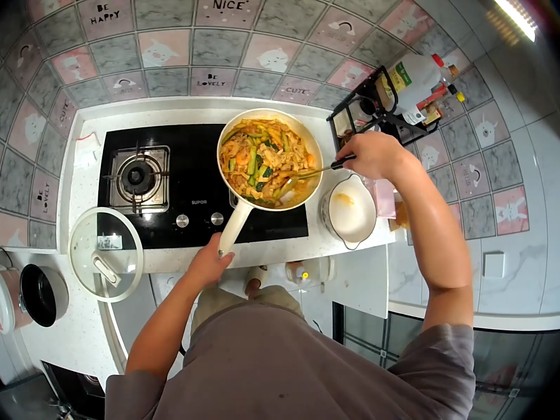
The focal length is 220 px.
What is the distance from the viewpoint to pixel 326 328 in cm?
154.1

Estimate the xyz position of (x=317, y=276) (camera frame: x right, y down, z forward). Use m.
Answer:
(0.240, 0.413, 1.295)

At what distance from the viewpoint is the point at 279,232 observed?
69.88 inches

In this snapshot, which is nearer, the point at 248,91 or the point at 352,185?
the point at 248,91

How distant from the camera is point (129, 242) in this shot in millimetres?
526

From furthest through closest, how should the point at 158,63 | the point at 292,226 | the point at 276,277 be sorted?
the point at 292,226
the point at 276,277
the point at 158,63

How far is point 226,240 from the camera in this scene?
49.5cm

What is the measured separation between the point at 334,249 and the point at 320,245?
0.060 m

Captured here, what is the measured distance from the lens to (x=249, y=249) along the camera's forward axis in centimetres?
66.6

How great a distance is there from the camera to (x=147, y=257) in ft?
1.812

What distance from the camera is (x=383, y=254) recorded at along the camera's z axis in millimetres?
960

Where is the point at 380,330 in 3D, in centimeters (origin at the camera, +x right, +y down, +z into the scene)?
(91.2, 106.7, 154.5)

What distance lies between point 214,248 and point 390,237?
2.674 ft

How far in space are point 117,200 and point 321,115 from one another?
837 mm

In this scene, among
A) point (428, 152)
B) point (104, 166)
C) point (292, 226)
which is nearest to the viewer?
point (104, 166)

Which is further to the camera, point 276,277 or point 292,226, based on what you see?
point 292,226

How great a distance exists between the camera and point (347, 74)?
59.8cm

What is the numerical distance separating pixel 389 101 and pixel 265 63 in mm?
401

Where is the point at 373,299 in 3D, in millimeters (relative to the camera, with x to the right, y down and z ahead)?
(505, 475, 1001)

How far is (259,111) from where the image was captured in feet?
1.912

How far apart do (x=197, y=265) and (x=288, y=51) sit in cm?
60.5

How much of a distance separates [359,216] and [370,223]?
2.01 inches
